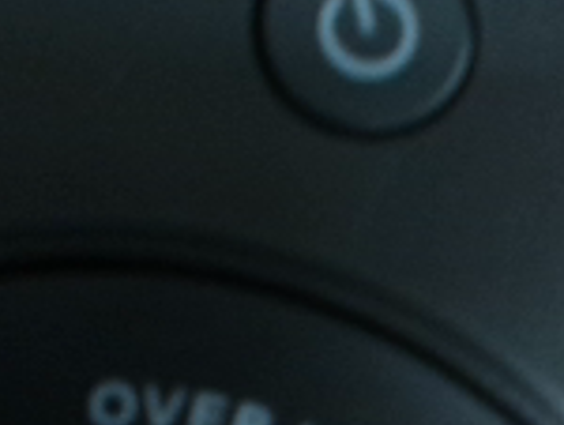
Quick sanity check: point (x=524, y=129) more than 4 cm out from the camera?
yes

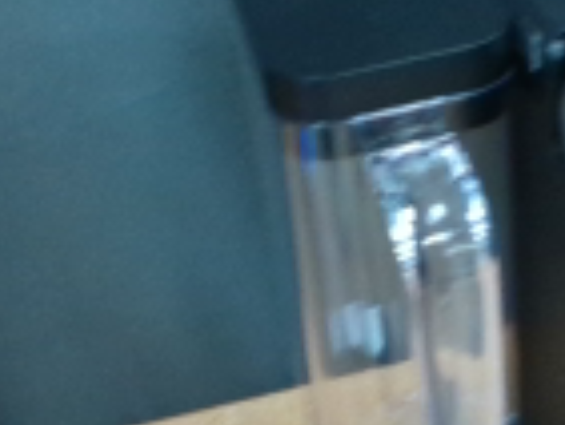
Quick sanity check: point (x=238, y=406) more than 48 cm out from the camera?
yes

